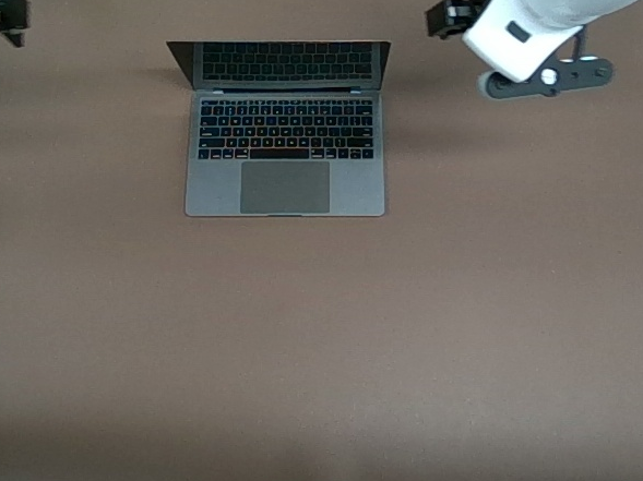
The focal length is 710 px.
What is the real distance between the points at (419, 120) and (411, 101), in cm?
3.5
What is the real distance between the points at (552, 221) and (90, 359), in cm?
71.8
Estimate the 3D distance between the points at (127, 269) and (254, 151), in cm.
26.5
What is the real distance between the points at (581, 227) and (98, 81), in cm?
80.1
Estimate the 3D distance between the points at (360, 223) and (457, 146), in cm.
20.2
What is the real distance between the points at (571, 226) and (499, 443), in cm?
34.1
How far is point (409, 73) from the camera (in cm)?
117.3
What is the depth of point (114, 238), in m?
1.081
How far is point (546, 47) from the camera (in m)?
0.587
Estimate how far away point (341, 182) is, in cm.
110.2
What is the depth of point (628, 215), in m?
1.095
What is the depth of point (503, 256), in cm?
107.2
